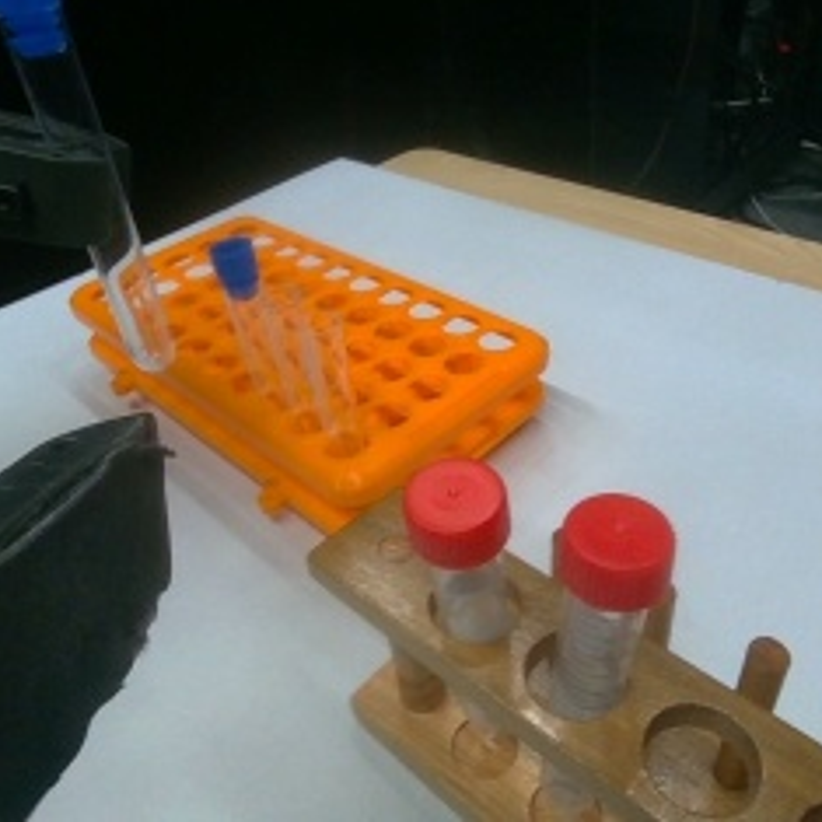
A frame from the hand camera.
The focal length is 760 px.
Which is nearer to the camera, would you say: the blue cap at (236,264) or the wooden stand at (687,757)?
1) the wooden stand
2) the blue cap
1) the wooden stand

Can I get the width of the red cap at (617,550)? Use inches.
0.8 in

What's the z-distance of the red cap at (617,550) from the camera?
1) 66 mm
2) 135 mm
2) 135 mm

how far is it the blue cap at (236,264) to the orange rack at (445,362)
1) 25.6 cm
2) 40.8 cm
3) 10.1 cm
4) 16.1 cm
3) 10.1 cm

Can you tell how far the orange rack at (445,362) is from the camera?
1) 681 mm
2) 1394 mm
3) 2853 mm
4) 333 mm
4) 333 mm

